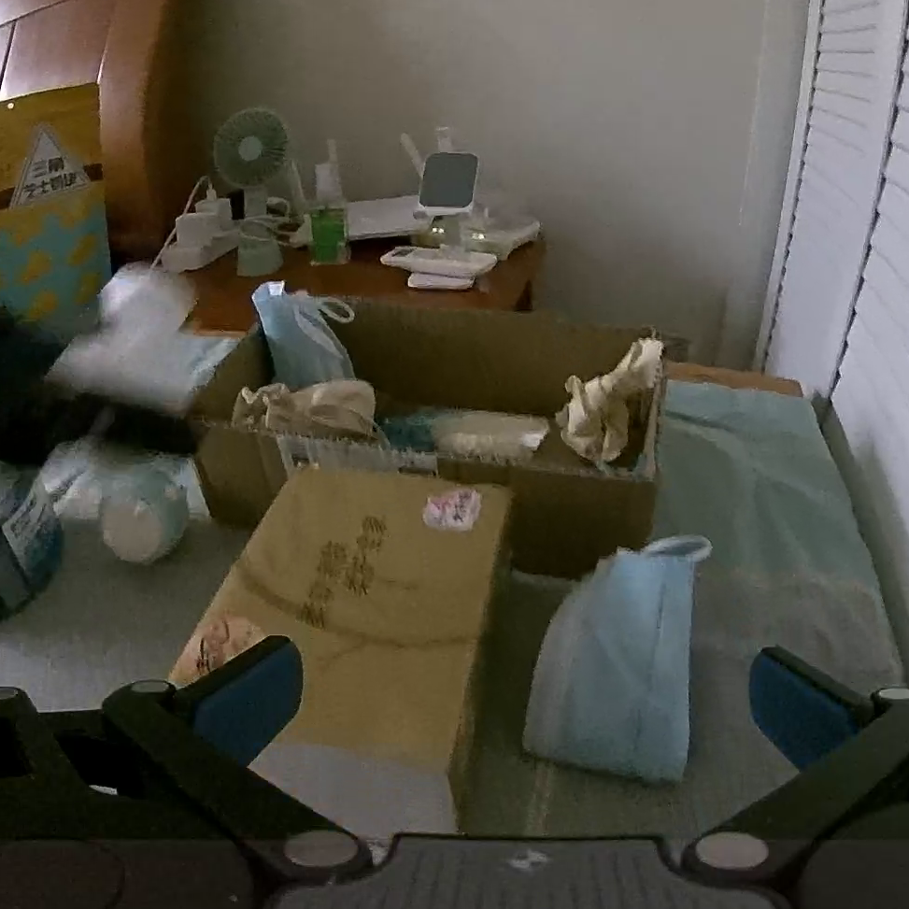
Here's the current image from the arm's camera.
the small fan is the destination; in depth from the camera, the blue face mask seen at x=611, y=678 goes farther
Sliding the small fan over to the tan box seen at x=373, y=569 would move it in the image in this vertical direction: down.
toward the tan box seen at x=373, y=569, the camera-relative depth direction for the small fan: closer
